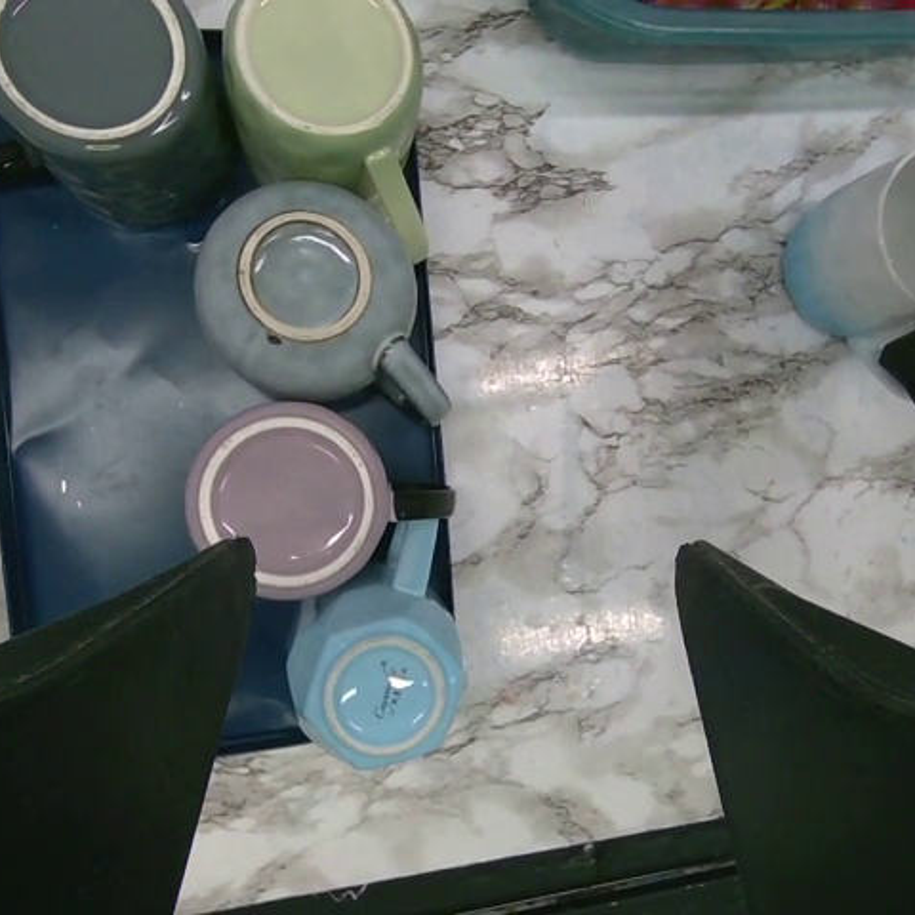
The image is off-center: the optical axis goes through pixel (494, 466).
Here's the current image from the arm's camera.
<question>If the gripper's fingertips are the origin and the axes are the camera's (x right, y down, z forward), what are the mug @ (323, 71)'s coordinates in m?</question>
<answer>(-0.064, -0.180, 0.154)</answer>
